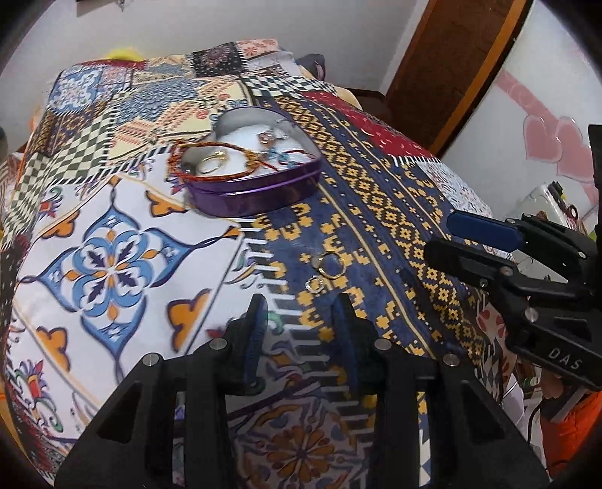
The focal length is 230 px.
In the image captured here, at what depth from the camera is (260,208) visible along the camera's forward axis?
6.18 inches

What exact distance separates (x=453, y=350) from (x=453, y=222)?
3.46 inches

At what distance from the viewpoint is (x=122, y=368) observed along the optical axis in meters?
0.07

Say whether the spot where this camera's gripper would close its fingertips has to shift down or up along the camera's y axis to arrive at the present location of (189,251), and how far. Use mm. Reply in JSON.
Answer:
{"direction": "up", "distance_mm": 29}

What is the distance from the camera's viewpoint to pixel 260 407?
3.63 inches

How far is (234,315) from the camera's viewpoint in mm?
120

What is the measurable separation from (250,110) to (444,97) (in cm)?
178.8

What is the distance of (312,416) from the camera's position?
93 millimetres

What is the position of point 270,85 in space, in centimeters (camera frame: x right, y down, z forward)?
(-4.7, -23.0, 28.2)

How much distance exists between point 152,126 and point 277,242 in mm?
186

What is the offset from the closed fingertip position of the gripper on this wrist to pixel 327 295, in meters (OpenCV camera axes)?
(0.015, -0.003, 0.004)

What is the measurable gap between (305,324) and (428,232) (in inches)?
4.72

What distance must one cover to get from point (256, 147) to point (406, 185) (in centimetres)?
13.6

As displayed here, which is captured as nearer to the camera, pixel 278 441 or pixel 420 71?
pixel 278 441

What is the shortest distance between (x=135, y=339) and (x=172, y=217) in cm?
9.0

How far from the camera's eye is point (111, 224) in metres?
0.13

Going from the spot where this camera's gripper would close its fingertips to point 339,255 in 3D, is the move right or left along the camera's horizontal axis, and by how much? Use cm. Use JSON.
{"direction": "right", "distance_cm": 2.4}

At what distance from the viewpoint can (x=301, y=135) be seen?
0.549ft

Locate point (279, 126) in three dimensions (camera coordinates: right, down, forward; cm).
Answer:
(-1.9, -9.8, 17.9)

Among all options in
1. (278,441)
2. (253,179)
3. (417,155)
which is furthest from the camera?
(417,155)

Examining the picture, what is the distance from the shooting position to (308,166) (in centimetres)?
14.8

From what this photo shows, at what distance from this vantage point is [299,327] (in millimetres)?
122

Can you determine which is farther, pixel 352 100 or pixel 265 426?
pixel 352 100

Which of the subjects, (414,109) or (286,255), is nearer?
(286,255)

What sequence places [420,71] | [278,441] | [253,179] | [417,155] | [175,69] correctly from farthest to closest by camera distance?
1. [420,71]
2. [175,69]
3. [417,155]
4. [253,179]
5. [278,441]

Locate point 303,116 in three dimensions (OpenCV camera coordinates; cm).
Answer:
(0.1, -14.0, 23.0)

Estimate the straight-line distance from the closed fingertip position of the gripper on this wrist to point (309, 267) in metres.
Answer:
0.02
